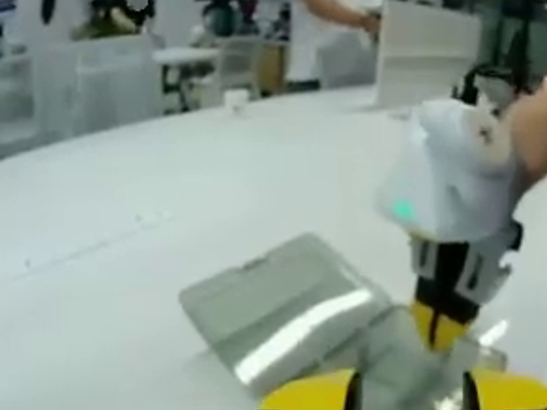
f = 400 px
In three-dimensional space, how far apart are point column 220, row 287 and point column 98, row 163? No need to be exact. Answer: Approx. 0.64m
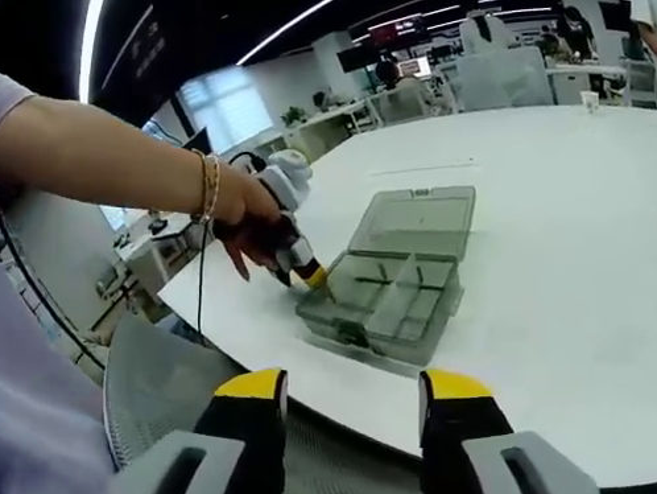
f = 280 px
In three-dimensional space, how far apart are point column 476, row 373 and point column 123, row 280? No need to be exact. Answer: Approx. 3.91m
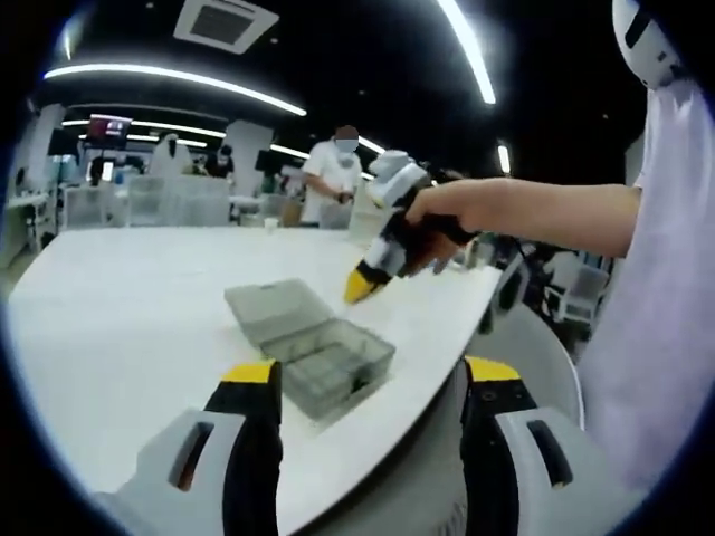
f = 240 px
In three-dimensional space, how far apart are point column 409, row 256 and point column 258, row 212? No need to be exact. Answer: Approx. 3.03m
